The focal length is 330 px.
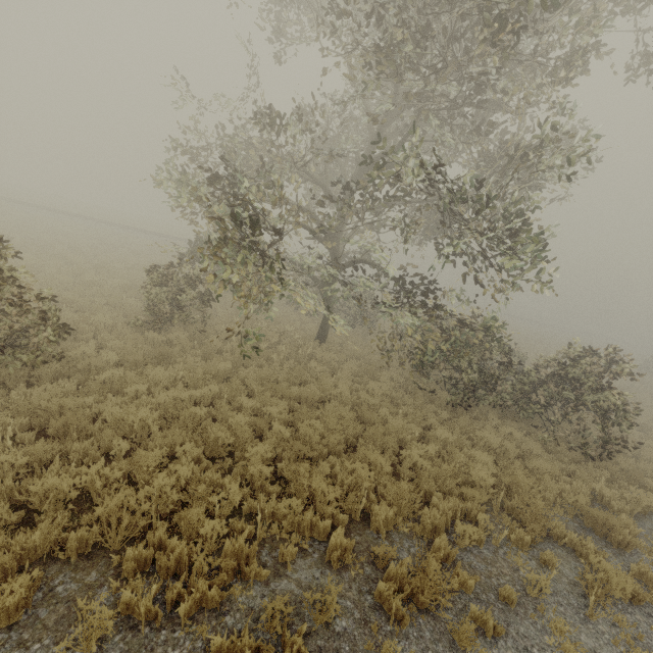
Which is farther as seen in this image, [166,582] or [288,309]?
[288,309]

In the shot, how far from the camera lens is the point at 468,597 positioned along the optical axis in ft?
16.5

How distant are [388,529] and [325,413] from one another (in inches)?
133

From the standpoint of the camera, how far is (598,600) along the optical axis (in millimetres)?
5590

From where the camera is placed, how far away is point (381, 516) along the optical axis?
19.0 ft

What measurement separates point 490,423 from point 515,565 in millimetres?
5717

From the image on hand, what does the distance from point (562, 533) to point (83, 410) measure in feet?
33.1

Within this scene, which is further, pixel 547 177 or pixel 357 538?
pixel 547 177

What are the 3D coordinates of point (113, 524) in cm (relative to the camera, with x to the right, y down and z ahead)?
(-294, 274, 452)

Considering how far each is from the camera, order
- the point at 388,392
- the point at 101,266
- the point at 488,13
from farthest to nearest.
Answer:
the point at 101,266 → the point at 388,392 → the point at 488,13

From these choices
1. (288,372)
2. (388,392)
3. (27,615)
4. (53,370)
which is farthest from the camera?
(388,392)

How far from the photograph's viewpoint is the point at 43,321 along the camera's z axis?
276 inches

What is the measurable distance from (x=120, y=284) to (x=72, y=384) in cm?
803

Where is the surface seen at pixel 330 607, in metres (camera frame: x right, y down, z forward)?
(0.04, 3.42, 3.97)

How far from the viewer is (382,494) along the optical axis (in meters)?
6.73

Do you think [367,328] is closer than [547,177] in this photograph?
No

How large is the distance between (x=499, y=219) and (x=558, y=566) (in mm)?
7839

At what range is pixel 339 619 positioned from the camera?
426 cm

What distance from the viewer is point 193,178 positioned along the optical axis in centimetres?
1121

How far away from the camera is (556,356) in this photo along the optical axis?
39.7 feet
